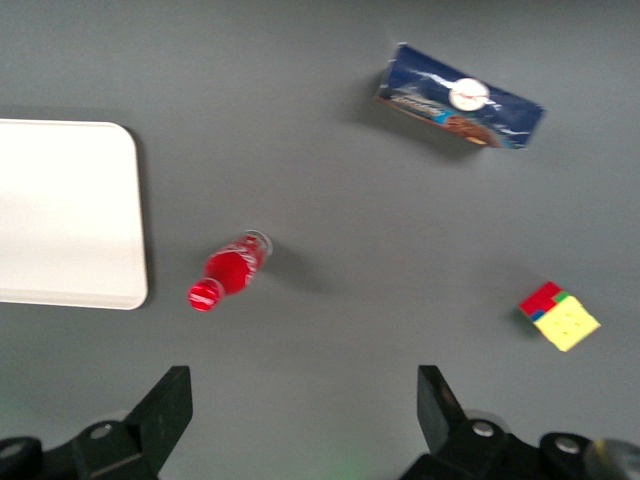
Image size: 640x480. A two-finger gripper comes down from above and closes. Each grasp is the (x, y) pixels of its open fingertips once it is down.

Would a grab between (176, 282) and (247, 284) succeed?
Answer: Yes

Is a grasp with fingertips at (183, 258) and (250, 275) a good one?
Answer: No

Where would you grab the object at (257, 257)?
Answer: [[201, 260], [233, 307]]

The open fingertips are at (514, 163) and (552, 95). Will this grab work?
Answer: No

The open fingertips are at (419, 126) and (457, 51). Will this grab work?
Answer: Yes

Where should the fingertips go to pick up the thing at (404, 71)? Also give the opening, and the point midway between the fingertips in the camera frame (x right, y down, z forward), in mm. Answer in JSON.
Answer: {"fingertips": [[440, 135], [483, 62]], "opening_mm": 80, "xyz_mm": [139, -143, 390]}

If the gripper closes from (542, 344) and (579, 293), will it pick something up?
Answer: Yes

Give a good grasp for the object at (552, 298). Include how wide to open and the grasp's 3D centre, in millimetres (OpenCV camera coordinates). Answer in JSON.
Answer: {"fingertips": [[543, 343], [566, 283]], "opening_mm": 89, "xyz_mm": [307, 99, 510]}

